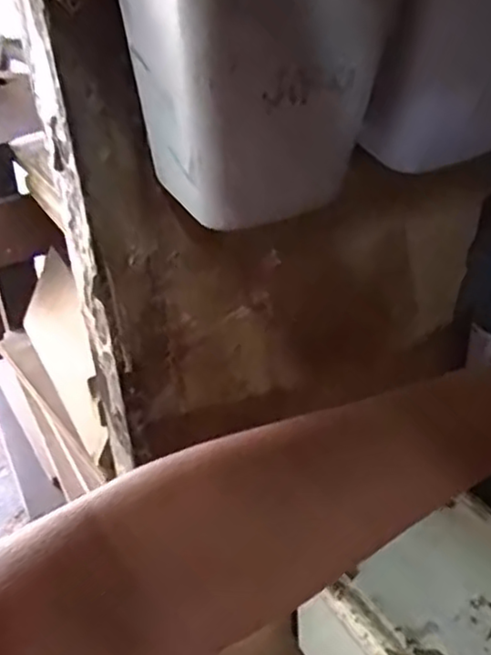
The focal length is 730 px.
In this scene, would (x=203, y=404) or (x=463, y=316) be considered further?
(x=463, y=316)

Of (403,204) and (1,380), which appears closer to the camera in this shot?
(403,204)

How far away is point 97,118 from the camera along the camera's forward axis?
37.6 centimetres

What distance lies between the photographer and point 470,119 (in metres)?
0.410

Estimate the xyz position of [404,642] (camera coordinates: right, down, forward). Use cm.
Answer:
(10.3, 20.4, 45.8)

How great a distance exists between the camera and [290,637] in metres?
0.651

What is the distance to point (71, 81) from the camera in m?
0.381

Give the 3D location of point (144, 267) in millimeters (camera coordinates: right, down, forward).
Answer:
(-60, -35, 433)

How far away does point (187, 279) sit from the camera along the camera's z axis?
44.3 centimetres

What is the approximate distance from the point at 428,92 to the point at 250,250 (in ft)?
0.441

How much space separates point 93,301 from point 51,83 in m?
0.130

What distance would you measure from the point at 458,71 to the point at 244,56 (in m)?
0.136

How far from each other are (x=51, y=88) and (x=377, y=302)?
270mm

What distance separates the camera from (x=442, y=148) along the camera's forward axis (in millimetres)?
417

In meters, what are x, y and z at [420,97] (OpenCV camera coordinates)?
(0.090, -0.117, 0.387)

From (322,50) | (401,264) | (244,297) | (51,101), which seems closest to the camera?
(322,50)

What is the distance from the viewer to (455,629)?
1.519 feet

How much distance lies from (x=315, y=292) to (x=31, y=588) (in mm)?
301

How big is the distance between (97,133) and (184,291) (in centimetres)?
10.9

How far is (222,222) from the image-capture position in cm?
36.7

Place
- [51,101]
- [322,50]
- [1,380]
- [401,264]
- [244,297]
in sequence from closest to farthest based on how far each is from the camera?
[322,50] < [51,101] < [244,297] < [401,264] < [1,380]

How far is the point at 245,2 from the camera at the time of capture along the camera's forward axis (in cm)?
29.4

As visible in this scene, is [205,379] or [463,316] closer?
[205,379]
